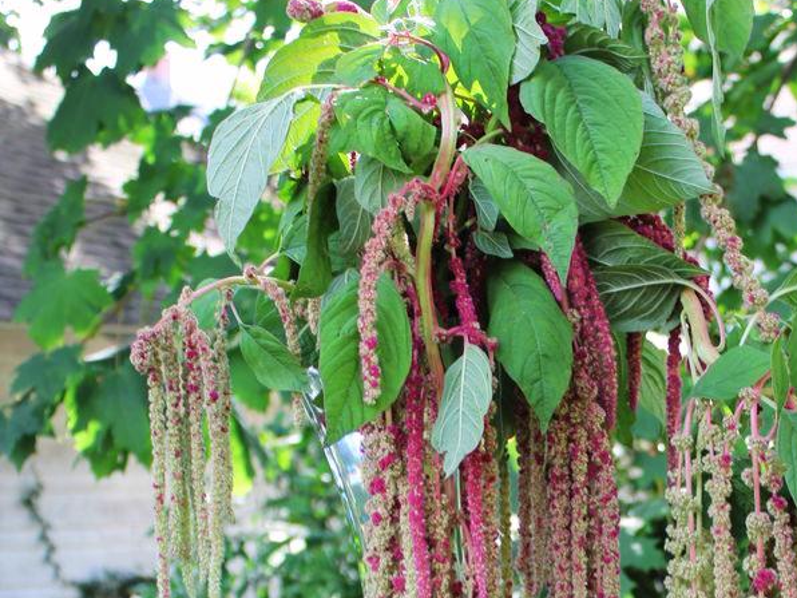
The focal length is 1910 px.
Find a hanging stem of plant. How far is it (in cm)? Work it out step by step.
Location: (429, 234)
Opposite edges: (435, 387), (445, 87)
Span in the image = √((445 - 435)² + (387 - 87)²) = 300 px
Actual span ≈ 17.2 cm
Depth = focal length · actual span / span in the image = 1910 · 17.2 / 300 = 109.5 cm
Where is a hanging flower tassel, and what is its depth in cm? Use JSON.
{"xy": [186, 451], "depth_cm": 111.7}
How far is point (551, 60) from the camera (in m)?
1.11
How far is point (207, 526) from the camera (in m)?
1.11
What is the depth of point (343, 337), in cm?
105.3
